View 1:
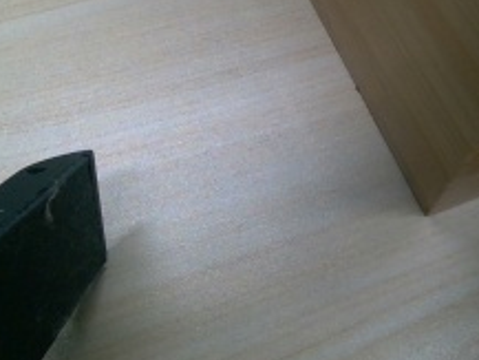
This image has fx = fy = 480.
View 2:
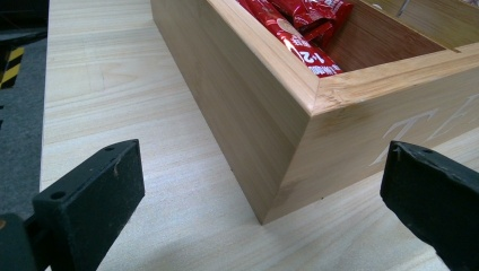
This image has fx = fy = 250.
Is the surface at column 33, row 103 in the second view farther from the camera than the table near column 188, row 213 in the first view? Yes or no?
yes
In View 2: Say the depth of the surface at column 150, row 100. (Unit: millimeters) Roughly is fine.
168
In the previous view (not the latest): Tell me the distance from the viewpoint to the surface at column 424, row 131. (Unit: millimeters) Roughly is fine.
84
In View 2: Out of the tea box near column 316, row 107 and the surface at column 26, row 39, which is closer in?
tea box near column 316, row 107
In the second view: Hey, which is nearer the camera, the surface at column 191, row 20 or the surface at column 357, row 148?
surface at column 357, row 148
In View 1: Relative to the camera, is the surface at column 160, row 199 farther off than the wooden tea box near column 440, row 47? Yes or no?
yes
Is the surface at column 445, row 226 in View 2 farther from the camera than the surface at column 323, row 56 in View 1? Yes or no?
no
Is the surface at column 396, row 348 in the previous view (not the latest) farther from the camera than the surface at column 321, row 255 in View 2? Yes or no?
no
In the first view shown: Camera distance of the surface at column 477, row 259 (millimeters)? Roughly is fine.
91
